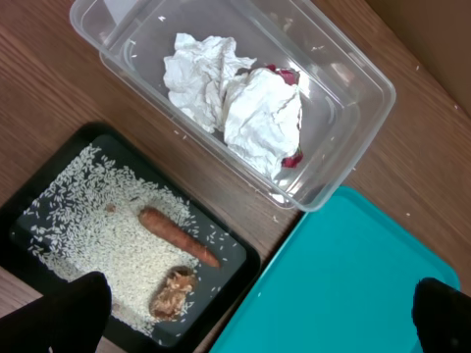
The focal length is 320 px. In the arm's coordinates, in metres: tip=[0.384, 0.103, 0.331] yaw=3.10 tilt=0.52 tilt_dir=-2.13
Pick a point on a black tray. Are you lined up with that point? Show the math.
Black tray: at (5, 235)
Spot straight below the gripper: (192, 201)
Offset right in the picture ~ -0.212 m
Offset up in the picture ~ -0.038 m
Picture right, in the arm's axes = (cos(yaw), sin(yaw)) = (cos(3.10), sin(3.10)) = (-0.999, 0.042)
Picture up, in the arm's axes = (-sin(yaw), cos(yaw)) = (-0.042, -0.999)
Move = offset right * picture right + offset up * picture up = -0.212 * (-0.999, 0.042) + (-0.038) * (-0.042, -0.999) = (0.213, 0.029) m
New position = tip + move = (0.384, 0.103) + (0.213, 0.029) = (0.597, 0.132) m
Length of the move = sqrt(0.213**2 + 0.029**2) = 0.215 m
Lined up (within 0.02 m)? 0.215 >= 0.02, so no
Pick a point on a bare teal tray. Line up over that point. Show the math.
Bare teal tray: at (328, 302)
Spot straight below the gripper: (192, 201)
Offset right in the picture ~ 0.196 m
Offset up in the picture ~ -0.151 m
Picture right, in the arm's axes = (cos(yaw), sin(yaw)) = (cos(3.10), sin(3.10)) = (-0.999, 0.042)
Picture up, in the arm's axes = (-sin(yaw), cos(yaw)) = (-0.042, -0.999)
Move = offset right * picture right + offset up * picture up = 0.196 * (-0.999, 0.042) + (-0.151) * (-0.042, -0.999) = (-0.189, 0.159) m
New position = tip + move = (0.384, 0.103) + (-0.189, 0.159) = (0.195, 0.262) m
Length of the move = sqrt((-0.189)**2 + 0.159**2) = 0.247 m
Lined up before moving (within 0.02 m)? 0.247 >= 0.02, so no
